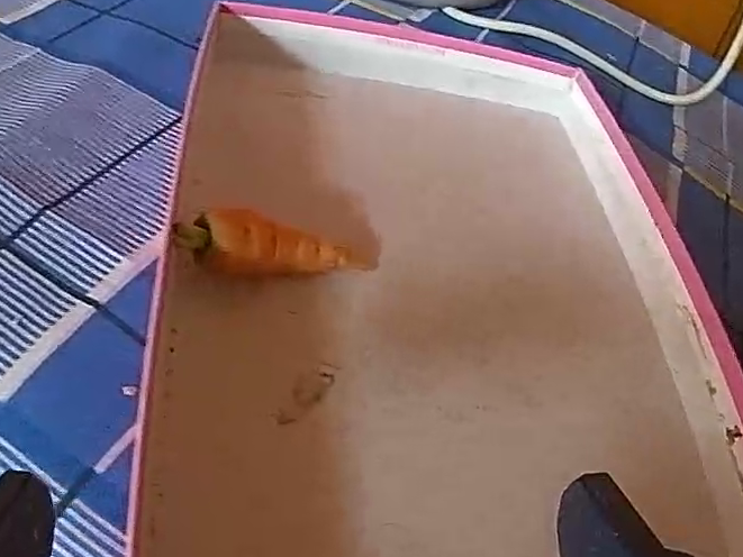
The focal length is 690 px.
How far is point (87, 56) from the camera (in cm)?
30.2
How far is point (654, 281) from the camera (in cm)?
24.6
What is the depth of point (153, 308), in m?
0.172
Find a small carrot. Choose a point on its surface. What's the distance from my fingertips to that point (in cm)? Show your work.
Where the fingertips would meet: at (302, 463), depth ≈ 13.1 cm
Small carrot: at (237, 243), depth ≈ 20.4 cm
Ahead = object depth - fingertip depth = 20.4 - 13.1 = 7.3 cm
Right of the fingertips ≈ -1.9 cm
Down from the fingertips ≈ -4.7 cm
Total distance = √(ahead² + right² + down²) = √(7.3² + (-1.9)² + (-4.7)²) = 8.9 cm
